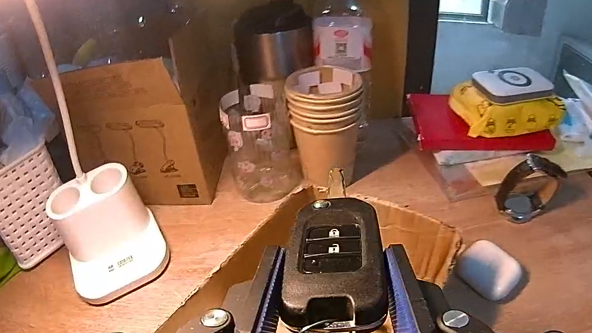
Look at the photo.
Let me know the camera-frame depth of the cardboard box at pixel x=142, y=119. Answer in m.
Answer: Approximately 0.278 m.
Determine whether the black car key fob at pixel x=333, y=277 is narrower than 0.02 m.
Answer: No.
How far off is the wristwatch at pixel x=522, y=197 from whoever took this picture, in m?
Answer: The depth is 0.325 m.
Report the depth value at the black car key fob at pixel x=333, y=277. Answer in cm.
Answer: 10.0 cm from the camera.
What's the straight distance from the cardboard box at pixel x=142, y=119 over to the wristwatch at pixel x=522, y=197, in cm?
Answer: The distance is about 38.6 cm.
